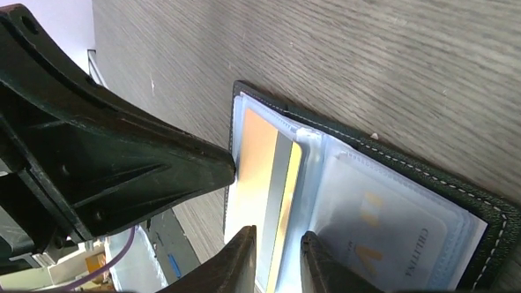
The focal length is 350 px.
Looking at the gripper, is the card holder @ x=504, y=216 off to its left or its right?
right
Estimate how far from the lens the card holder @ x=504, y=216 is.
8.7 cm
